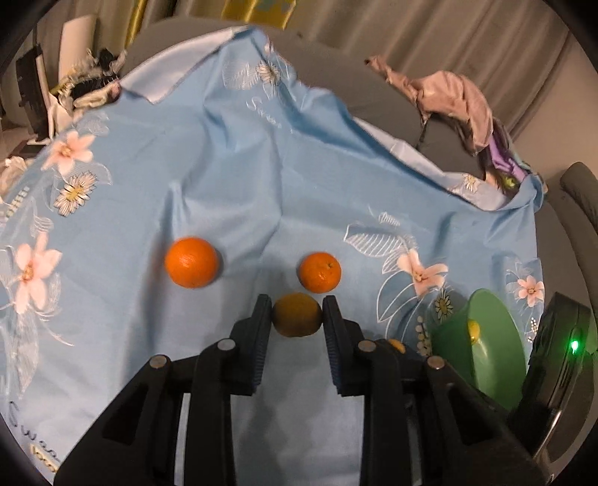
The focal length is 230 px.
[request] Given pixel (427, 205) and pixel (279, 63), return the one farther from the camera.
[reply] Pixel (427, 205) is farther.
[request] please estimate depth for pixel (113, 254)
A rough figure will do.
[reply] About 0.17 m.
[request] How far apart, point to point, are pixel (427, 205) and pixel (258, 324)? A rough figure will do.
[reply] roughly 0.49 m
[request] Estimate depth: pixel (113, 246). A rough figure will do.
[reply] Looks like 0.17 m.
